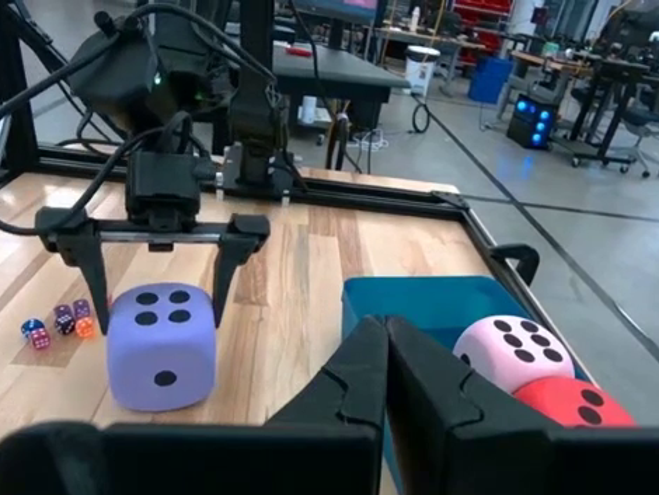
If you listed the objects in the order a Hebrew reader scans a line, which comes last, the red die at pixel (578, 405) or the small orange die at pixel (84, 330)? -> the small orange die
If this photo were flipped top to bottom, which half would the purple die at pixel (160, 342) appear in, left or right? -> left
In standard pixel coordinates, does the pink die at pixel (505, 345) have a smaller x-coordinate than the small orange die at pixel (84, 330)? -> no
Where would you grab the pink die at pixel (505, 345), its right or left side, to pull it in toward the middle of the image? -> left
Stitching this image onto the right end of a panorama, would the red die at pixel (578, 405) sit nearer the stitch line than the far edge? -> no
